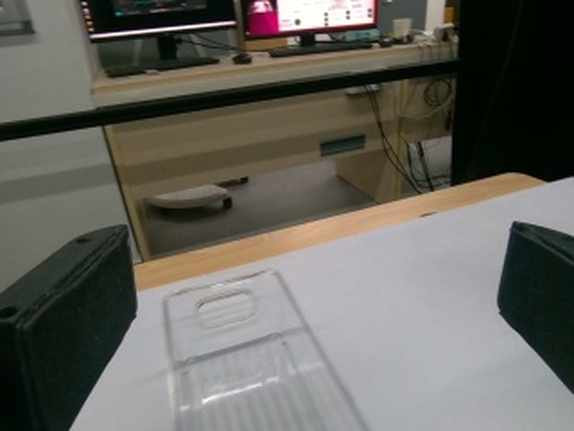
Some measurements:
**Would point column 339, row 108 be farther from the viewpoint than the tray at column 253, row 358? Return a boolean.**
true

